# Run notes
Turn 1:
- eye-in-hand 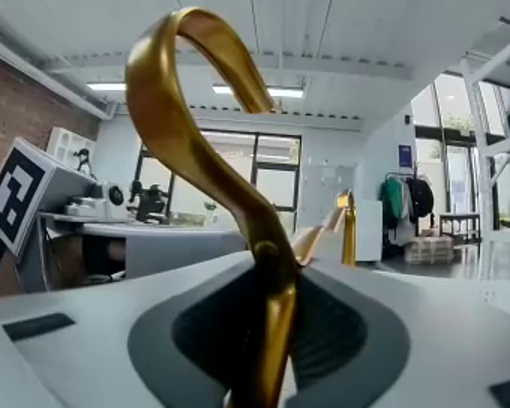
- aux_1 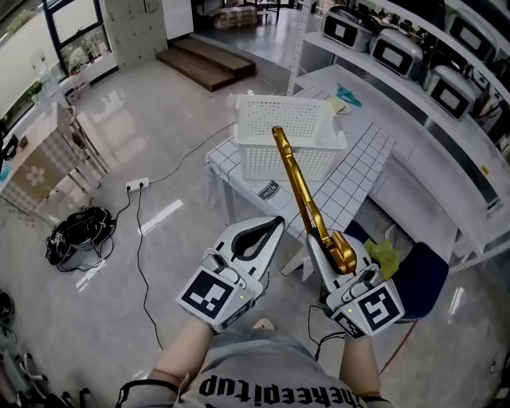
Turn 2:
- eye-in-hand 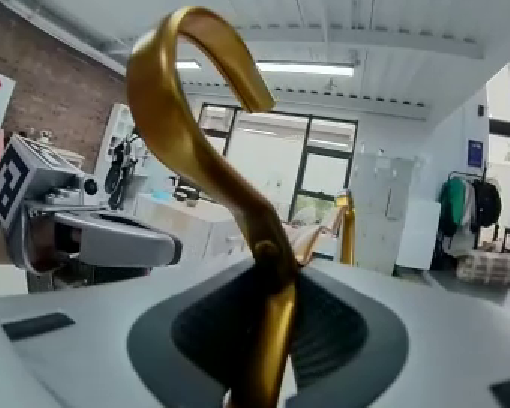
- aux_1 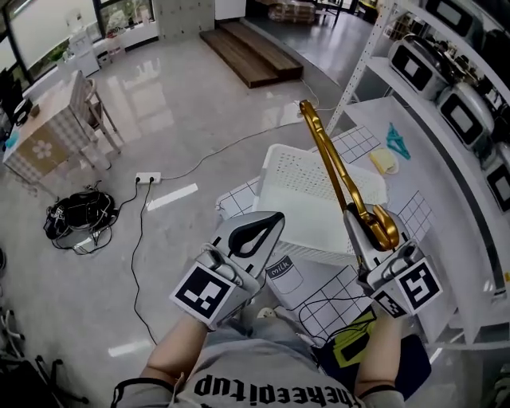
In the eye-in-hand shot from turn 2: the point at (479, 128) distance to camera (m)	2.52
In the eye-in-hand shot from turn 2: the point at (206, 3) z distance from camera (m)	1.74
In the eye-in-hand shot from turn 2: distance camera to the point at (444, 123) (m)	2.76
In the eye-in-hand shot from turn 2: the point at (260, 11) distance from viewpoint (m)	1.72
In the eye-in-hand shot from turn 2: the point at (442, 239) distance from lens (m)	2.71
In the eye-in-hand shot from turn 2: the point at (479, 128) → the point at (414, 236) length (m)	2.13
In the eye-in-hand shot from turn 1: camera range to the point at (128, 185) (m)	4.34
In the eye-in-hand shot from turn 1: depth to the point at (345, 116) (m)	3.71
